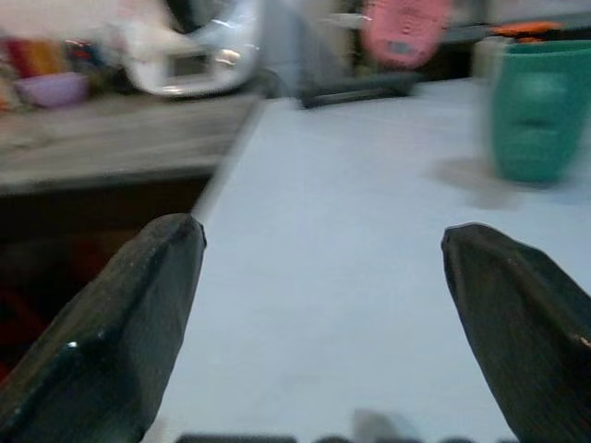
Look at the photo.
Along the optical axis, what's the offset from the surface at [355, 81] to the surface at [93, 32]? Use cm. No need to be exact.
39
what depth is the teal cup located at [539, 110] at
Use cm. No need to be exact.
24
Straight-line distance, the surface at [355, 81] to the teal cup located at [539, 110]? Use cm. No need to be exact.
41
